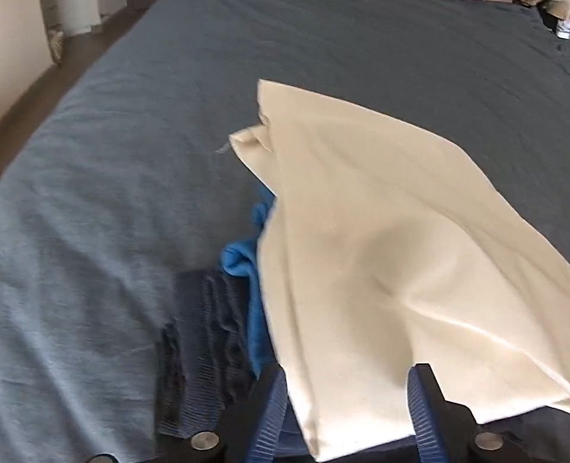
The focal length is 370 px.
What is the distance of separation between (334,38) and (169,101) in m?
0.409

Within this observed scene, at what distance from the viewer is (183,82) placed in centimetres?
57.6

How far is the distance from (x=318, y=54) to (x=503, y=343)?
0.665 m

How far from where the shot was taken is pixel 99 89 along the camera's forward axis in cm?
58.1

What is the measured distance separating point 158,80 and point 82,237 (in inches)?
14.11

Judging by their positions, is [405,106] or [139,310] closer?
[139,310]

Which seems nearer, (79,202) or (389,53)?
(79,202)

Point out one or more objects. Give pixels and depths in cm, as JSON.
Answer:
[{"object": "bed", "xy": [115, 234], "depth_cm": 35.7}, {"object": "darker ribbed blue cloth", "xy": [201, 341], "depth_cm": 19.8}, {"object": "cream pants", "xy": [400, 270], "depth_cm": 14.1}, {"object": "blue garment", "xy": [242, 264], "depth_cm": 20.8}]

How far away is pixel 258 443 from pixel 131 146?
46.5 centimetres

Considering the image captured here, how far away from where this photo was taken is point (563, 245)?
36.4 cm

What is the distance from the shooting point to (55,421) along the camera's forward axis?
0.744 feet

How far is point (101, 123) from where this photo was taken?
50.1cm

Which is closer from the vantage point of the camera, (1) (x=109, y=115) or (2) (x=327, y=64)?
(1) (x=109, y=115)

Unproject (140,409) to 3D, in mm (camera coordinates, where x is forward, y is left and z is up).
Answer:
(241, 116, -130)

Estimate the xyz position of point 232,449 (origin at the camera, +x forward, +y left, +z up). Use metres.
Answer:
(0.071, 0.014, -0.048)

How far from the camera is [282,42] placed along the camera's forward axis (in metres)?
0.698

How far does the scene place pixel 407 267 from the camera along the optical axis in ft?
0.460

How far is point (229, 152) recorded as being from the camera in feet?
1.459
